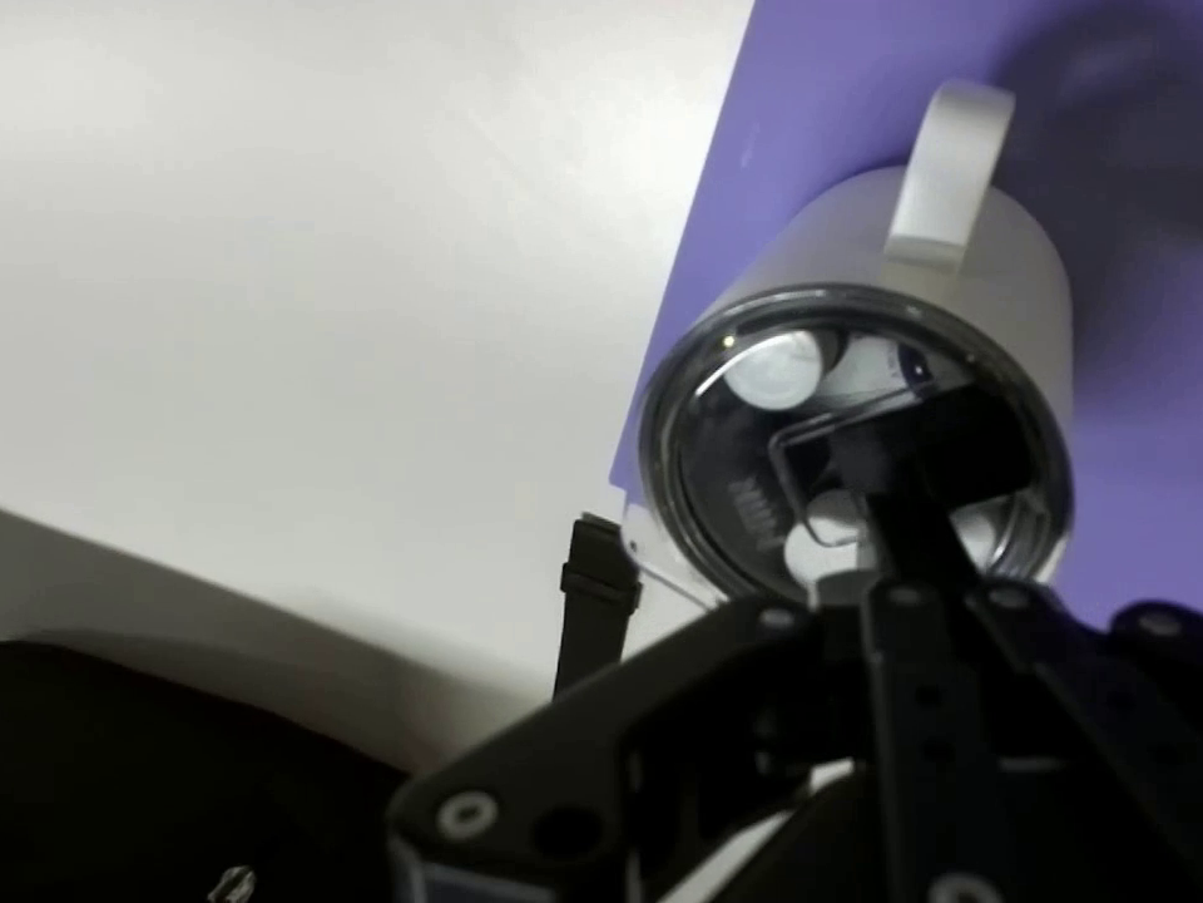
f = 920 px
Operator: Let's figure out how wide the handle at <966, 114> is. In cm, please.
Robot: 1.4 centimetres
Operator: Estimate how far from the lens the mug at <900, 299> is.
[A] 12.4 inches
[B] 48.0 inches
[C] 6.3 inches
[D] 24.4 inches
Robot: C
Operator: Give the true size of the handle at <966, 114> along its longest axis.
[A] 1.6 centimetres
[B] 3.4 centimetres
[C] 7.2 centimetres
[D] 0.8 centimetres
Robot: B
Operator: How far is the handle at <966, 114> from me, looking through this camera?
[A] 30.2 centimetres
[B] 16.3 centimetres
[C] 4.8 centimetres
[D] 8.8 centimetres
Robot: B
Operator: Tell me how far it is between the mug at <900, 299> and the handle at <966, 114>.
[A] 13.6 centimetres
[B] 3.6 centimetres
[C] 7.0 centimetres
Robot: B
